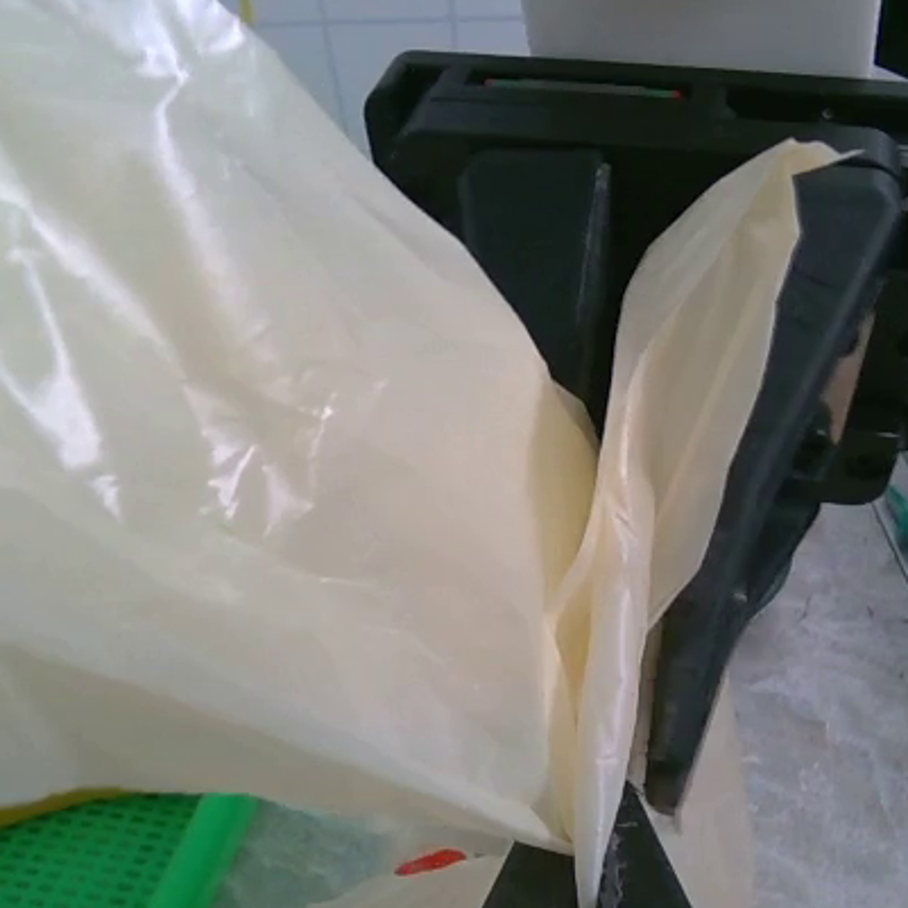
Would the gripper have to move left or right to meet the green basket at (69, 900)?
Left.
Would the gripper have to move left or right to meet the bag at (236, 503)?
Left.
Is the green basket still farther away than 40 cm along the line the tool tip is pointing? Yes or no?
No.
